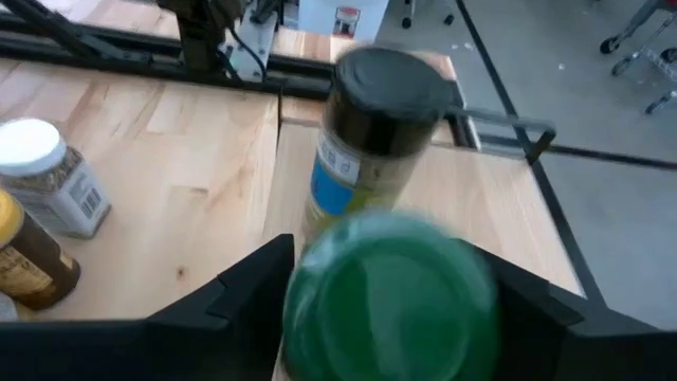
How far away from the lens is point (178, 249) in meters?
0.331

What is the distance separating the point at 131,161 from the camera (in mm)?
380

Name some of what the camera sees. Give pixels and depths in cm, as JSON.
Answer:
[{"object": "dark-lidded jar", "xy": [372, 132], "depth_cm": 12.0}]

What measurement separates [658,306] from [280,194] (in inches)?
69.82

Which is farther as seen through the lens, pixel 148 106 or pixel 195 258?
pixel 148 106

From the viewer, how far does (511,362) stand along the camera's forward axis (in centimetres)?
7.3

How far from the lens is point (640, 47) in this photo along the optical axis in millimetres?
2643

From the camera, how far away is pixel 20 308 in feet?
0.817

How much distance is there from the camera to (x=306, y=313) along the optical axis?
66 mm

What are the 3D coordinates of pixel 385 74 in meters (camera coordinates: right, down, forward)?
(0.016, -0.043, 0.124)

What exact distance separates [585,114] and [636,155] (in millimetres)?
352

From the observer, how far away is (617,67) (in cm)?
245.5

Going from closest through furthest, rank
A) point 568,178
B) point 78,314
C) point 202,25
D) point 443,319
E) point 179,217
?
point 443,319
point 78,314
point 179,217
point 202,25
point 568,178

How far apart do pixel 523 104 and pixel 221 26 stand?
2050 mm

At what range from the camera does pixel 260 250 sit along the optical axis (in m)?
0.093

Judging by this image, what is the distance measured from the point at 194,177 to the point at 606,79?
2.966 metres

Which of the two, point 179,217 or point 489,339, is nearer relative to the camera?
point 489,339

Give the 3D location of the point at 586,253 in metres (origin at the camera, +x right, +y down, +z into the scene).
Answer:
(1.040, 0.255, 1.439)
